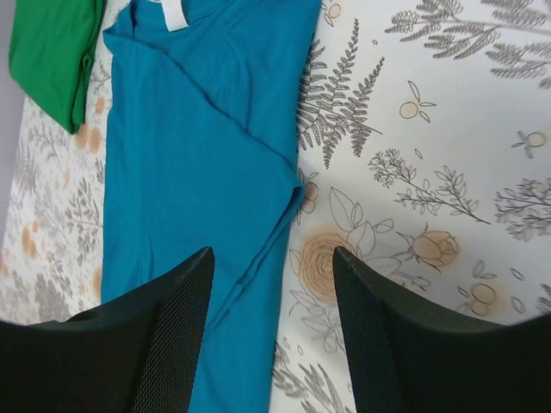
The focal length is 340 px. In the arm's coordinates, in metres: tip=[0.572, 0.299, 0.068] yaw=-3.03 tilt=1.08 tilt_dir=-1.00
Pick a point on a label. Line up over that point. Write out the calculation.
Label: at (175, 13)
Spot straight below the gripper: (329, 248)
Offset right in the image ≈ -0.129 m
Offset up in the image ≈ 0.177 m
Image right, in the arm's axes = (cos(yaw), sin(yaw)) = (cos(-3.03), sin(-3.03)) = (-0.994, -0.111)
Image up, in the arm's axes = (-sin(yaw), cos(yaw)) = (0.111, -0.994)
Move = offset right × image right + offset up × image up = -0.129 × (-0.994, -0.111) + 0.177 × (0.111, -0.994) = (0.148, -0.162) m
New position = tip + move = (0.572, 0.299) + (0.148, -0.162) = (0.720, 0.137) m
Distance to move = √(0.148² + (-0.162)²) = 0.219 m
Lined up before moving (within 0.02 m)? 0.219 ≥ 0.02, so no
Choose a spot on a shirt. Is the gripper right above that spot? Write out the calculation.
Shirt: at (189, 172)
Spot straight below the gripper: (329, 248)
Offset right in the image ≈ -0.113 m
Offset up in the image ≈ 0.051 m
Image right, in the arm's axes = (cos(yaw), sin(yaw)) = (cos(-3.03), sin(-3.03)) = (-0.994, -0.111)
Image up, in the arm's axes = (-sin(yaw), cos(yaw)) = (0.111, -0.994)
Move = offset right × image right + offset up × image up = -0.113 × (-0.994, -0.111) + 0.051 × (0.111, -0.994) = (0.118, -0.038) m
New position = tip + move = (0.572, 0.299) + (0.118, -0.038) = (0.690, 0.261) m
Distance to move = √(0.118² + (-0.038)²) = 0.124 m
Lined up (within 0.02 m)? 0.124 ≥ 0.02, so no
